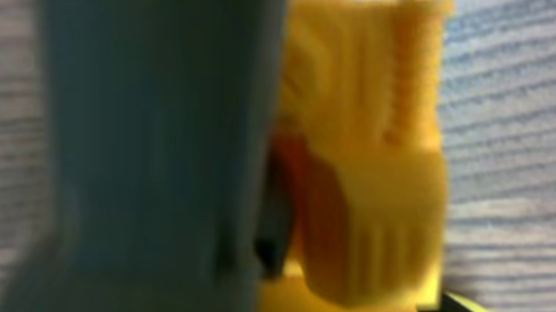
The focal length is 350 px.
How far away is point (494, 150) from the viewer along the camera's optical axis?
4.10 inches

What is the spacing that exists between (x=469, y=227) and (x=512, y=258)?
0.021m

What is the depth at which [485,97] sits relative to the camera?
100 millimetres

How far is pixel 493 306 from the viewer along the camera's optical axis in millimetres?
120

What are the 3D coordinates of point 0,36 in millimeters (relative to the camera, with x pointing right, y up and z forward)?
(-74, 32, 93)

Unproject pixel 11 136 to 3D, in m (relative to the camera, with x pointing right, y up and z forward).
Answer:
(-0.077, 0.006, 0.101)

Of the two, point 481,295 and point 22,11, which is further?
point 481,295

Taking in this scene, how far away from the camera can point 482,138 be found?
0.338ft

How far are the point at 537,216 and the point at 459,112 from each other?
46 mm

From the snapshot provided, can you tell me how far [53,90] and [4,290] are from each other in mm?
73

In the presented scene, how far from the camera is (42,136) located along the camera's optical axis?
0.101 m

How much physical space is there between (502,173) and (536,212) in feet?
0.064

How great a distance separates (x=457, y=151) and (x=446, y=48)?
0.100ft

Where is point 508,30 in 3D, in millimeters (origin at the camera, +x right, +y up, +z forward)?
(63, 34, 94)

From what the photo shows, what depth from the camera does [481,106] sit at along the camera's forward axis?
0.329 ft

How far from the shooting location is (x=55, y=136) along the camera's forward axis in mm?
97

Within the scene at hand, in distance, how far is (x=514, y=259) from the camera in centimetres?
11.5

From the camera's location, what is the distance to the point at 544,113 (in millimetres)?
101

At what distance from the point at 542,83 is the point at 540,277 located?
0.221 feet

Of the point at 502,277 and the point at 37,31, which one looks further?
the point at 502,277
